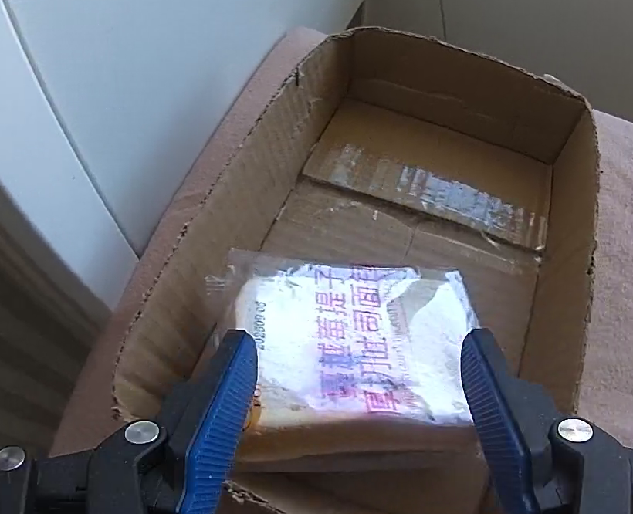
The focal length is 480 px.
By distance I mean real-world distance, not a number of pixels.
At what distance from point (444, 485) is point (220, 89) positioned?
27.4cm

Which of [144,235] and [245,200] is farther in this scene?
[144,235]

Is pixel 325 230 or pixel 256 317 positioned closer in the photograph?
pixel 256 317

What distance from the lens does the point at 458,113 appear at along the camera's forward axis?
0.963 feet

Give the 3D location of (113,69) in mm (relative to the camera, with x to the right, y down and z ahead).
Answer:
(-96, -84, 194)

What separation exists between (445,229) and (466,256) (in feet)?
0.07

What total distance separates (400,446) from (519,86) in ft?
0.72

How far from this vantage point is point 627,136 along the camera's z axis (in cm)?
30.7

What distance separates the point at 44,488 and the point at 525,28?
2.545 feet

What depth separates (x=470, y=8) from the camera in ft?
2.07

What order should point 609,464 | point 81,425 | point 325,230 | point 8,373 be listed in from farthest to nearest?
point 8,373, point 325,230, point 81,425, point 609,464

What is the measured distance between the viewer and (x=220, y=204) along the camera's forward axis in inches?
8.47

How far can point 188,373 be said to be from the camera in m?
0.22

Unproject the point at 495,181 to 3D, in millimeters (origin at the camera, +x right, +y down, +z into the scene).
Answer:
(112, -47, 281)

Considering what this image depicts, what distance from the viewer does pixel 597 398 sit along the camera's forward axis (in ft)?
0.71

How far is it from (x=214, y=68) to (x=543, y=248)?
23.6 cm

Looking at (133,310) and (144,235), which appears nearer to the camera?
(133,310)

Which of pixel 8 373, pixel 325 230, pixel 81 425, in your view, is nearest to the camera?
pixel 81 425

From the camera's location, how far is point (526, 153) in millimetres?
291

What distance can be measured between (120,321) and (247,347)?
6.09 inches

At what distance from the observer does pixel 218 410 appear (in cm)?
9.1

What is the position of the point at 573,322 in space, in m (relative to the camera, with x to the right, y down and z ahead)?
(0.112, 0.031, 0.185)

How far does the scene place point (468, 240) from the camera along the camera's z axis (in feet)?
0.86
